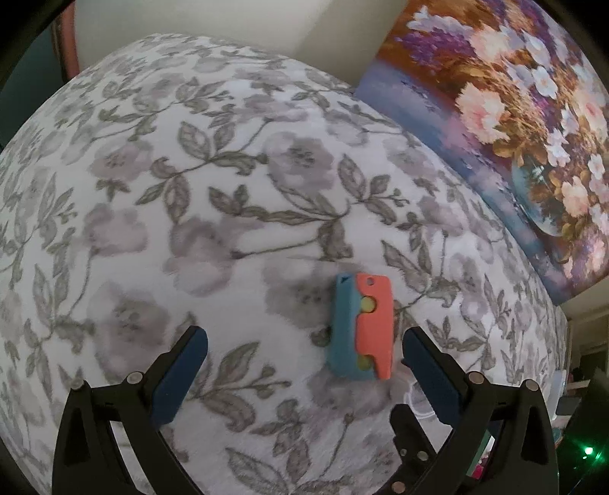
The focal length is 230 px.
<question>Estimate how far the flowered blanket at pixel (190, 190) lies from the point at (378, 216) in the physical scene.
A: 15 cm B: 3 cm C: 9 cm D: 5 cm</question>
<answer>A</answer>
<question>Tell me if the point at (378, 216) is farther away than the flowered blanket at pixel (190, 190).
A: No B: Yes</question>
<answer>B</answer>
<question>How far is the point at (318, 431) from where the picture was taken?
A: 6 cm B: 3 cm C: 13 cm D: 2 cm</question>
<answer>C</answer>
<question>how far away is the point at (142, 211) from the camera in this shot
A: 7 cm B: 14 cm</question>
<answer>B</answer>
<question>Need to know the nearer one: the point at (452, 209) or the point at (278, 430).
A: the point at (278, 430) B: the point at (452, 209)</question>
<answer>A</answer>
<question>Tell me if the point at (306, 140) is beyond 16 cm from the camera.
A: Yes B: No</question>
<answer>A</answer>
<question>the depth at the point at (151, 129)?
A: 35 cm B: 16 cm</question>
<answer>B</answer>
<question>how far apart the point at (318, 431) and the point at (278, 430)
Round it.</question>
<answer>3 cm</answer>
